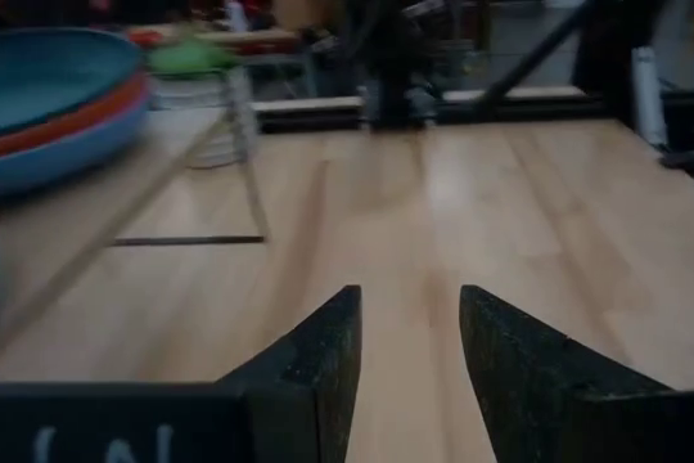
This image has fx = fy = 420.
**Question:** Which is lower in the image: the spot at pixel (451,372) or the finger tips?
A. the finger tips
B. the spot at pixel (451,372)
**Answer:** B

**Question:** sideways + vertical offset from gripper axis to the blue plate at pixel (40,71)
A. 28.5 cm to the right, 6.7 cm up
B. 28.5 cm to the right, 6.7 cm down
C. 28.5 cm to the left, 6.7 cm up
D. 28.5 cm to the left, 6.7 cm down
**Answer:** C

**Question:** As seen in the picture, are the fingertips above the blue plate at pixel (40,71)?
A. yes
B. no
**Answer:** B

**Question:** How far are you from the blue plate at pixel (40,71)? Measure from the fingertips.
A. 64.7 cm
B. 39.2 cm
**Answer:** B

